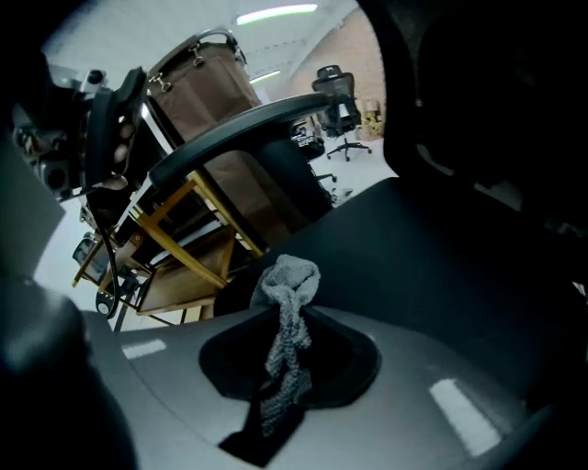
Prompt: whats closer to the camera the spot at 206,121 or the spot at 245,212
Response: the spot at 206,121

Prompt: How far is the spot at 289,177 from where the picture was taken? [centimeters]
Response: roughly 20.4 cm

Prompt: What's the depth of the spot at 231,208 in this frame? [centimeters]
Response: roughly 52.1 cm

